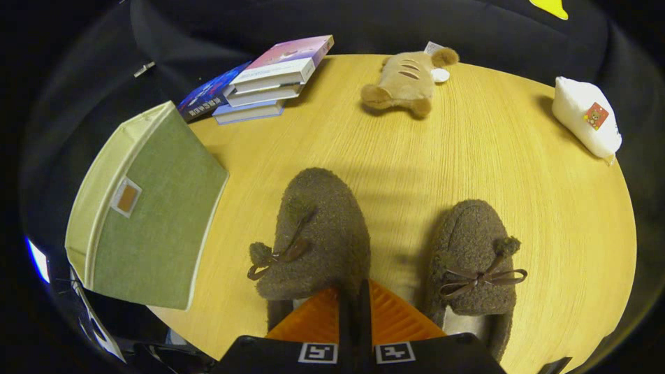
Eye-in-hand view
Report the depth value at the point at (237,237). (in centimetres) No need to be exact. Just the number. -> 30
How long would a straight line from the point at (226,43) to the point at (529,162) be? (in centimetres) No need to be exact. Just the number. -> 105
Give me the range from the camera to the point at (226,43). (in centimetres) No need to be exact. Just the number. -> 67
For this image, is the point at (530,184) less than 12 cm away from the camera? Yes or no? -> no
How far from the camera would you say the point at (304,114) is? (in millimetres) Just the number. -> 423
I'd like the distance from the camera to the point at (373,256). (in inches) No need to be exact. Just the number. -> 9
